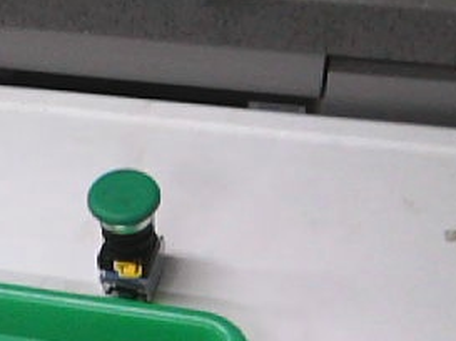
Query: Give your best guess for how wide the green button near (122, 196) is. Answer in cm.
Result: 4 cm
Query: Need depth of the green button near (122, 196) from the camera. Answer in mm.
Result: 421 mm
